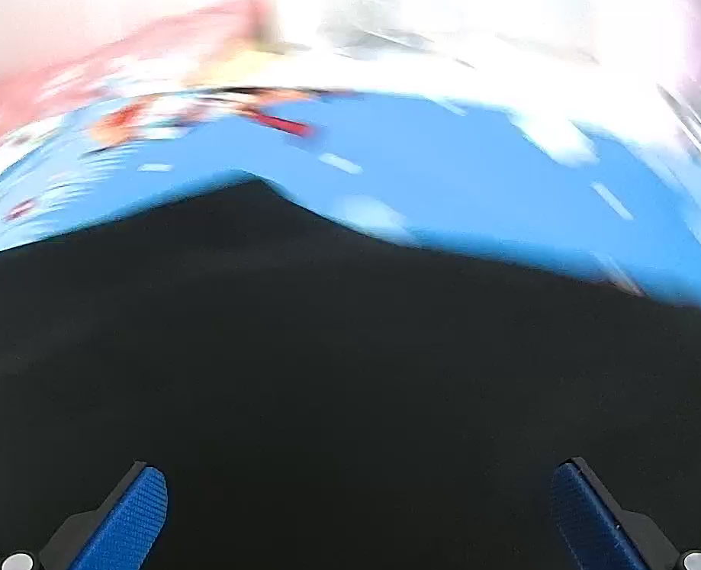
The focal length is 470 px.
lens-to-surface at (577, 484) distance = 8.9 centimeters.
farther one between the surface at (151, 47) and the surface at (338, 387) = The surface at (151, 47).
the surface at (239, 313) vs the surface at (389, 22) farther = The surface at (389, 22).
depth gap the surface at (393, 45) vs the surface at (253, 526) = 52.5 centimeters.
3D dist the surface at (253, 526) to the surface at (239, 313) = 10.3 centimeters.
